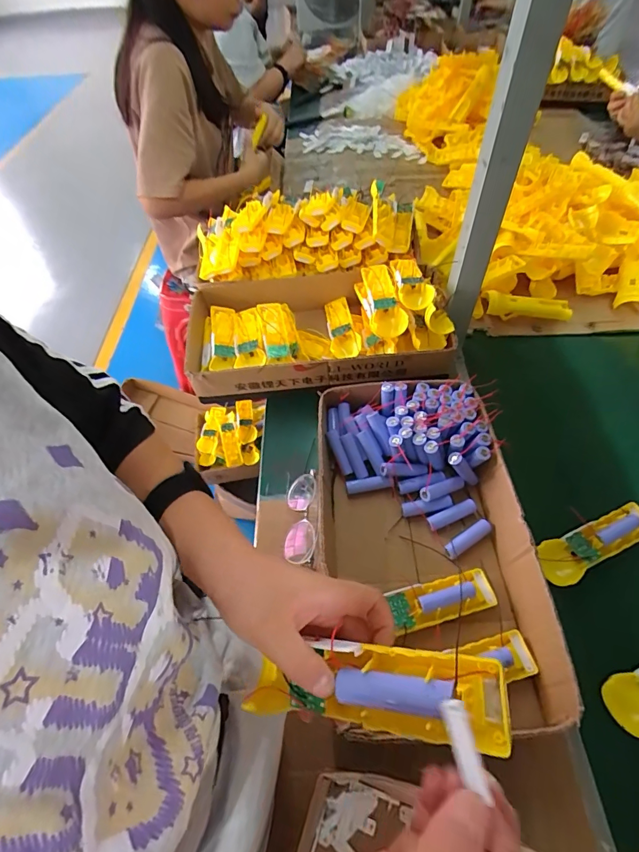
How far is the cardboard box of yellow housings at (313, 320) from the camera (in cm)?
70.1
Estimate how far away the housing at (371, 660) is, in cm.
24.3
